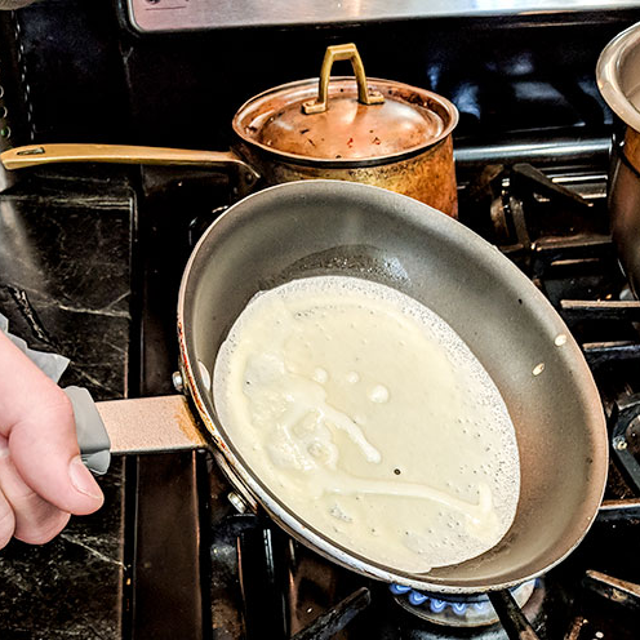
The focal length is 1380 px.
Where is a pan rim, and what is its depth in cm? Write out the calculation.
Position in the image: (316, 536)
Edge pixels: (181, 319), (583, 536)
Apparent span = √((583 − 181)² + (536 − 319)²) = 457 px
True span ≈ 19.3 cm
Distance = focal length × true span ÷ apparent span = 1380 × 19.3 ÷ 457 = 58.3 cm
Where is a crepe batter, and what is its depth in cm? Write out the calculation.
Position in the image: (370, 421)
Edge pixels: (244, 310), (500, 540)
Apparent span = √((500 − 244)² + (540 − 310)²) = 344 px
True span ≈ 16.8 cm
Distance = focal length × true span ÷ apparent span = 1380 × 16.8 ÷ 344 = 67.4 cm
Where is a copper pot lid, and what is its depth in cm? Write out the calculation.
Position in the image: (346, 116)
Edge pixels: (235, 119), (457, 116)
Apparent span = √((457 − 235)² + (119 − 116)²) = 222 px
True span ≈ 12.8 cm
Distance = focal length × true span ÷ apparent span = 1380 × 12.8 ÷ 222 = 79.6 cm
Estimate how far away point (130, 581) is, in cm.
61.9
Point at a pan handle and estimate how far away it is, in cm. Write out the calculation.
Position in the image: (124, 156)
Edge pixels: (3, 154), (258, 174)
Apparent span = √((258 − 3)² + (174 − 154)²) = 256 px
True span ≈ 14.4 cm
Distance = focal length × true span ÷ apparent span = 1380 × 14.4 ÷ 256 = 77.6 cm
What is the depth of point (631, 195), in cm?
69.8
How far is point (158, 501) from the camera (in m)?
0.658
